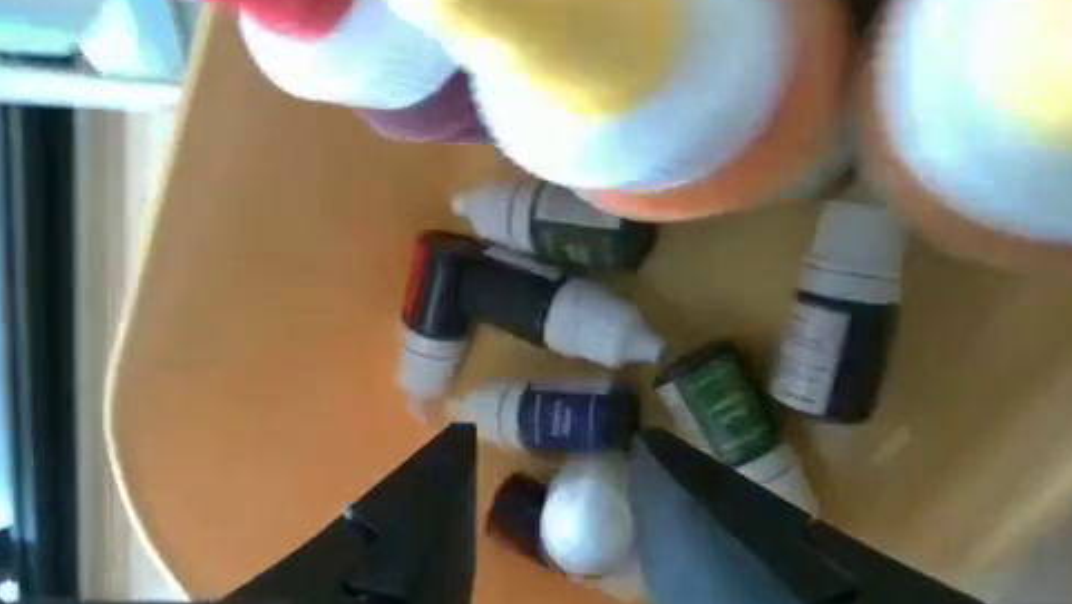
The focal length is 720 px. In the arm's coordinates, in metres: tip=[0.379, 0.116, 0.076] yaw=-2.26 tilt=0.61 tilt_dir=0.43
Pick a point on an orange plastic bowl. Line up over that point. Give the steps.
Orange plastic bowl: at (230, 380)
Where the gripper would land: (673, 410)
Error right in the image: about -0.088 m
Error up in the image: about 0.006 m
Image right, in the arm's axes = (cos(yaw), sin(yaw)) = (cos(-2.26), sin(-2.26)) = (-0.636, -0.772)
Image up, in the arm's axes = (-sin(yaw), cos(yaw)) = (0.772, -0.636)
Move = error right * image right + error up * image up = -0.088 * (-0.636, -0.772) + 0.006 * (0.772, -0.636) = (0.061, 0.064) m
Target = tip + move = (0.379, 0.116) + (0.061, 0.064) = (0.440, 0.180) m
Length of the move = sqrt(0.061^2 + 0.064^2) = 0.088 m
Already lined up (within 0.02 m)? 0.088 >= 0.02, so no
